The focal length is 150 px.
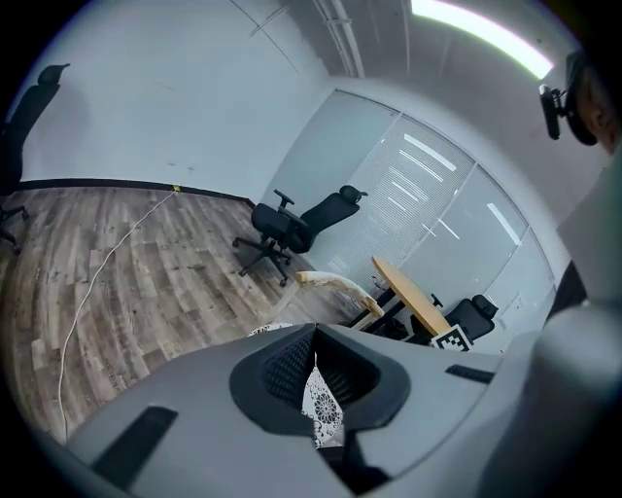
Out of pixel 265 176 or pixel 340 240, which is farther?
pixel 265 176

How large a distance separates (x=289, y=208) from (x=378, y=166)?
1317 millimetres

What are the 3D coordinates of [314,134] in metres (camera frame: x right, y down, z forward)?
(-0.005, -1.670, 1.780)

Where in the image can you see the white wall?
(146, 98)

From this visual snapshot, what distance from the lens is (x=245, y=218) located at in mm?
1931

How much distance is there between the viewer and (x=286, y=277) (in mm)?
1355

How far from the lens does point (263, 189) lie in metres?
2.24

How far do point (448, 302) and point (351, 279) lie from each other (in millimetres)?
1256

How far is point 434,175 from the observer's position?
1.28 m

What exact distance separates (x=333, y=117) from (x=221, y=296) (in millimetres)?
2489

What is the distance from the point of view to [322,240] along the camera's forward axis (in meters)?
1.94

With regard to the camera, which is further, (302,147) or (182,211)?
(302,147)

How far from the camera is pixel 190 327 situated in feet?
1.94

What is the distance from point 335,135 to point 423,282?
2168 millimetres

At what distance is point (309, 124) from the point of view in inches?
70.35

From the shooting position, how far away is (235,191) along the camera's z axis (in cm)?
195.2

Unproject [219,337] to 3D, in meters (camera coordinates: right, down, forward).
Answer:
(-0.530, 0.477, 0.663)

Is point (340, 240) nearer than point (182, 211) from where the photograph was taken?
No

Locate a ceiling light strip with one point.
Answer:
[481,29]
